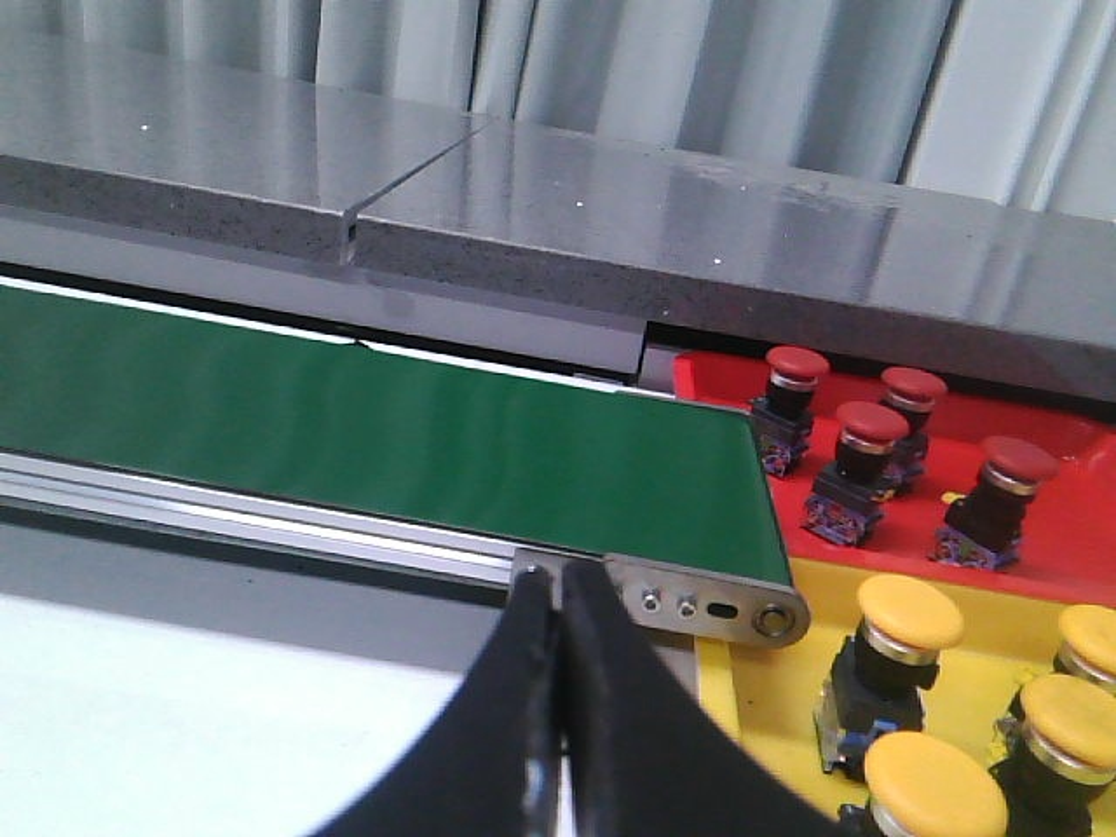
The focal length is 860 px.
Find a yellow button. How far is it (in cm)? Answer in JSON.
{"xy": [935, 792], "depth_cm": 23.6}
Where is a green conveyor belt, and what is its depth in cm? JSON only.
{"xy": [354, 428], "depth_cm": 38.9}
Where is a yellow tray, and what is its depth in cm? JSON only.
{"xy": [757, 693], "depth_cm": 37.0}
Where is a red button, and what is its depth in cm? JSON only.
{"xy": [1013, 457], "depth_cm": 43.9}
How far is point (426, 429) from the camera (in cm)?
39.8
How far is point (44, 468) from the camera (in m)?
0.33
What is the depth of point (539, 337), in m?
0.65
